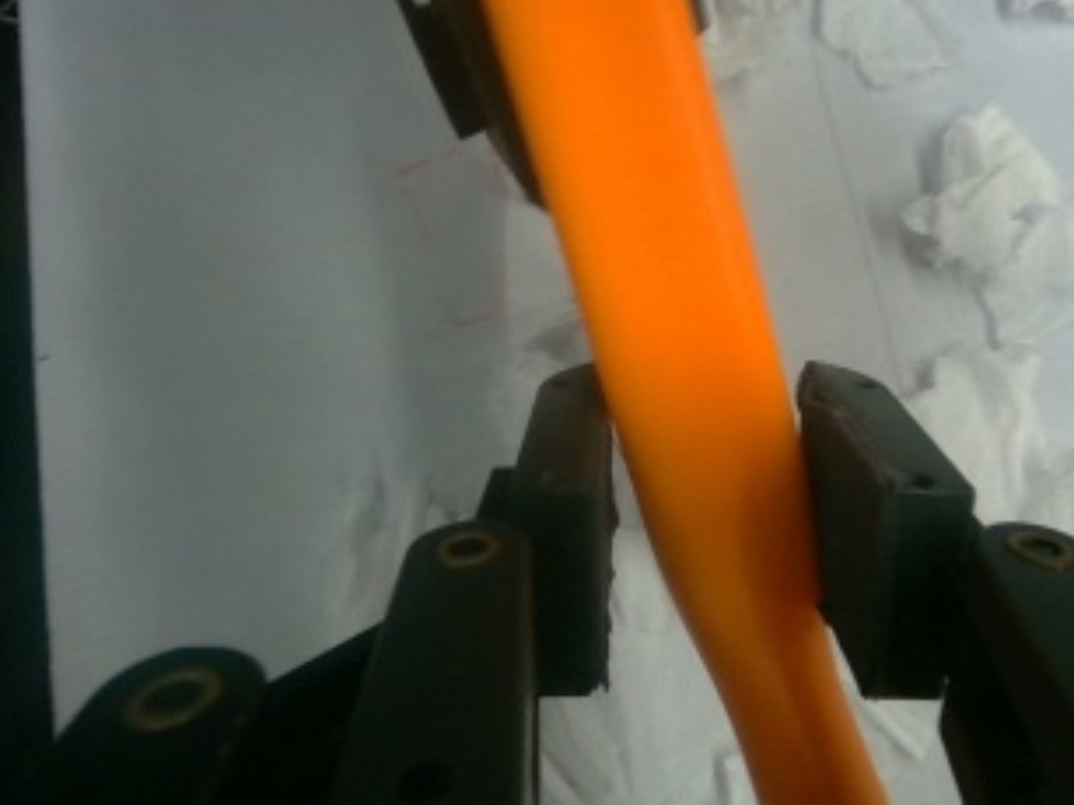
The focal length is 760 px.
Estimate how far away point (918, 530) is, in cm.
7.2
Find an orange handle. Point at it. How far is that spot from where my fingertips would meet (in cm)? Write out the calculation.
Where the fingertips would meet: at (699, 428), depth ~ 11.2 cm
Orange handle: at (592, 22), depth ~ 8.0 cm
Ahead = object depth - fingertip depth = 8.0 - 11.2 = -3.2 cm
Right of the fingertips ~ -1.4 cm
Down from the fingertips ~ -4.5 cm
Straight-line distance = sqrt(ahead**2 + right**2 + down**2) = sqrt((-3.2)**2 + (-1.4)**2 + (-4.5)**2) = 5.7 cm
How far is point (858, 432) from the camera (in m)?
0.083
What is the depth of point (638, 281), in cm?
8.6
